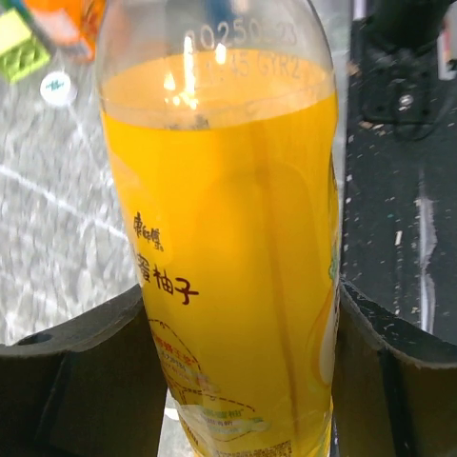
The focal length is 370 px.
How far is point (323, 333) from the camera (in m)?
0.090
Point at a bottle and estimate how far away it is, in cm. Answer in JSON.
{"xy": [216, 88], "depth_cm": 5.4}
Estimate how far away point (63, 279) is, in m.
0.306
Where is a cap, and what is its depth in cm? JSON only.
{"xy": [57, 90], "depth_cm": 34.7}
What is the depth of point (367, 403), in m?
0.079
